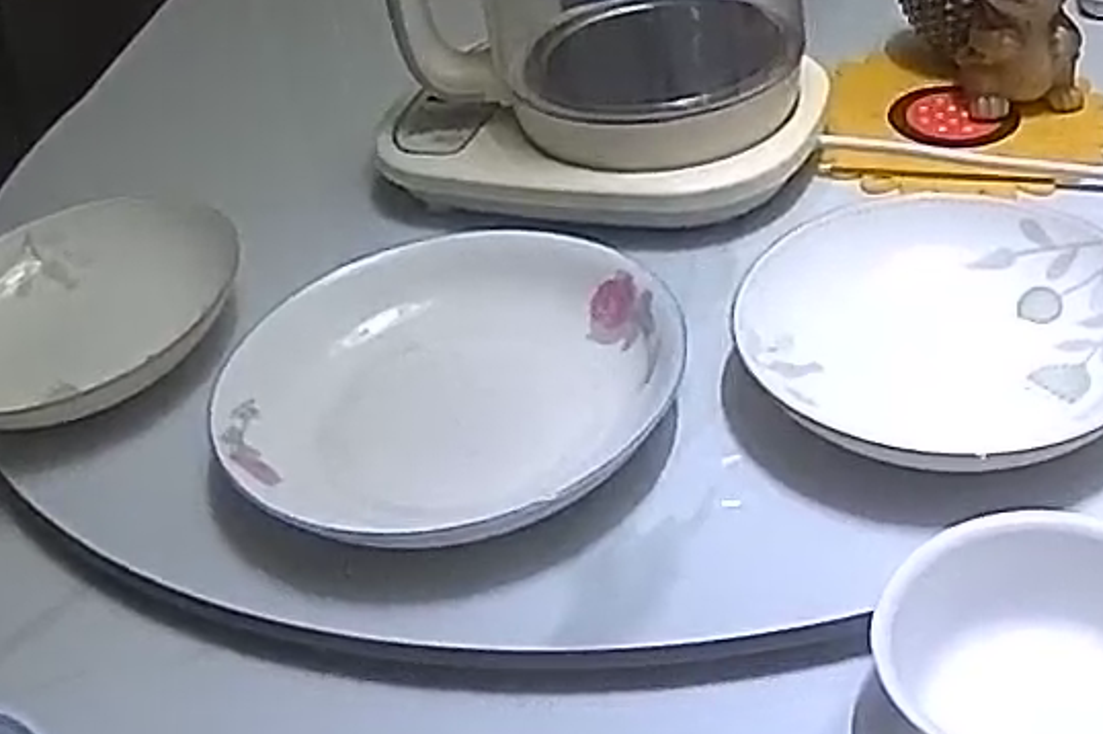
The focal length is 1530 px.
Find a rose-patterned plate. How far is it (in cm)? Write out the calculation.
Position in the image: (443, 386)
Endpoints: (214, 450), (679, 334)
Size in pixels = √((679 − 214)² + (450 − 334)²) = 479 px
True size ≈ 20.1 cm
Depth = focal length × true size ÷ size in pixels = 1530 × 20.1 ÷ 479 = 64.2 cm
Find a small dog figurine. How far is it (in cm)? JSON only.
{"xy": [1003, 27], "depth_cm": 77.5}
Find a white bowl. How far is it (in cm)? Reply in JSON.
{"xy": [1044, 646], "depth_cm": 54.9}
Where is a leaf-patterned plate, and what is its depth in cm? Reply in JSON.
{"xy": [952, 329], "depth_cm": 66.1}
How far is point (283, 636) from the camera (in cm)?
59.2
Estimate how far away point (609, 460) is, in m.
0.576
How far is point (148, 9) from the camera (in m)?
1.943
